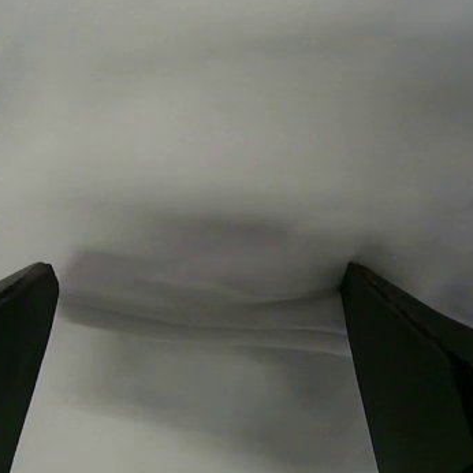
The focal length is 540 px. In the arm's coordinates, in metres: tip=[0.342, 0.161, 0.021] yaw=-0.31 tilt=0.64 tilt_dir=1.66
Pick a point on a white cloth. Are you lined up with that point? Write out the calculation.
White cloth: at (432, 115)
Going straight down, the gripper lands at: (210, 264)
Error right in the image: about 0.057 m
Error up in the image: about 0.046 m
Image right, in the arm's axes = (cos(yaw), sin(yaw)) = (cos(-0.31), sin(-0.31)) = (0.952, -0.305)
Image up, in the arm's axes = (-sin(yaw), cos(yaw)) = (0.305, 0.952)
Move = error right * image right + error up * image up = 0.057 * (0.952, -0.305) + 0.046 * (0.305, 0.952) = (0.068, 0.026) m
New position = tip + move = (0.342, 0.161) + (0.068, 0.026) = (0.410, 0.187) m
Distance to move = sqrt(0.068^2 + 0.026^2) = 0.073 m
Lined up (within 0.02 m)? 0.073 >= 0.02, so no
